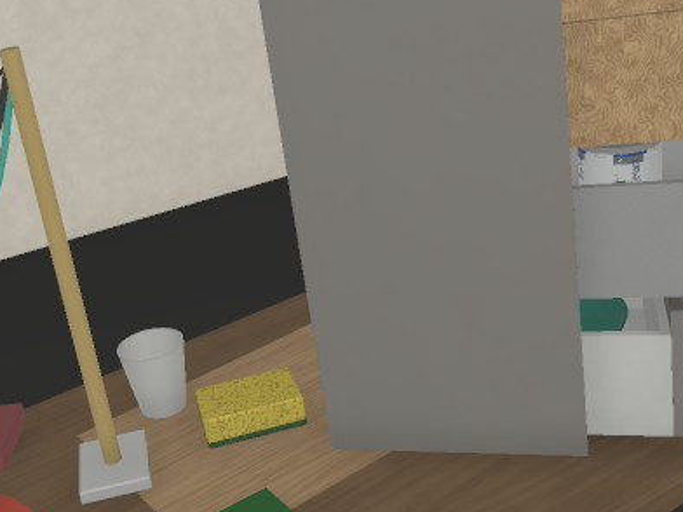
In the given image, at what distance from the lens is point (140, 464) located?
1.021 meters

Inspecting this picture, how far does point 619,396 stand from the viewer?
969 millimetres

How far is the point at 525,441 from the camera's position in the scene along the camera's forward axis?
3.238 ft

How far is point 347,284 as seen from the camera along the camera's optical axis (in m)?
0.951

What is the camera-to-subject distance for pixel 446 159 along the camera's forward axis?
0.880m

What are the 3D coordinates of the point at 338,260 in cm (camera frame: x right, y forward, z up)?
(-0.3, 94.1, -0.4)

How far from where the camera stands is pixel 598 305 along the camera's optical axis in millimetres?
1146

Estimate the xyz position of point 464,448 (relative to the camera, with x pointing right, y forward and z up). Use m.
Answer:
(0.117, 1.004, -0.186)

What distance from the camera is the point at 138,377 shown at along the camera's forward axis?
1096mm

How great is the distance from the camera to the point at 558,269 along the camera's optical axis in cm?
90.5

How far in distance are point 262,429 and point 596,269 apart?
1.254 feet

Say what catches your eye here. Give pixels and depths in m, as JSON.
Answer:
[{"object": "sponge", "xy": [250, 408], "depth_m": 1.057}, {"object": "cup", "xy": [157, 375], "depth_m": 1.094}]

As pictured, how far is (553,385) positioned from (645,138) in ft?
0.797

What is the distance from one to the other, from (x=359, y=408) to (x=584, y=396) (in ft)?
0.690
